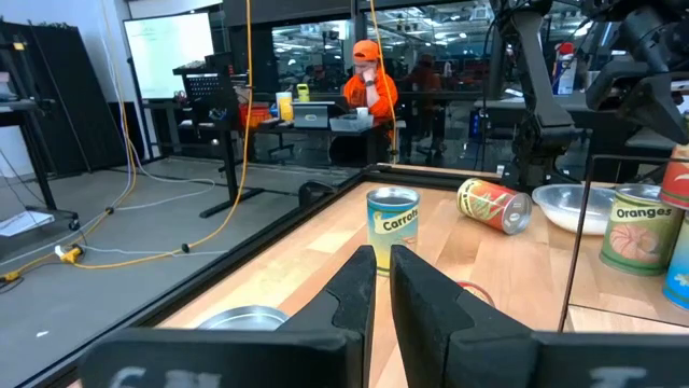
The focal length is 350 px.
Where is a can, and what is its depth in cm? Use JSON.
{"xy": [489, 203], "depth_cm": 55.8}
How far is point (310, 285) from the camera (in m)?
0.431
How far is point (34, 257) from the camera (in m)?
2.293
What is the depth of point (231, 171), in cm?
296.9
